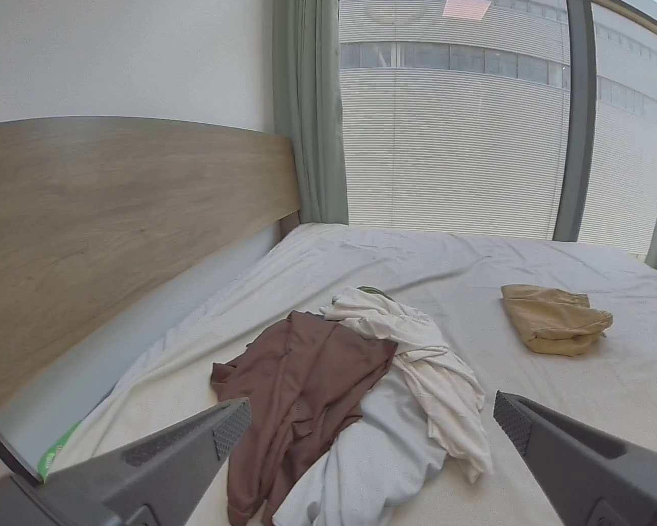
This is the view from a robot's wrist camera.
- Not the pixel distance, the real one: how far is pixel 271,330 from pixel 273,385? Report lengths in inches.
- That's roughly 5.1 inches.
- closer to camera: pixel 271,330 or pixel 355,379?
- That's pixel 355,379.
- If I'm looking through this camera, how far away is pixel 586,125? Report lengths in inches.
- 35.8 inches.
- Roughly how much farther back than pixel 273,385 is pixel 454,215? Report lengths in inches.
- Looks like 40.6 inches.
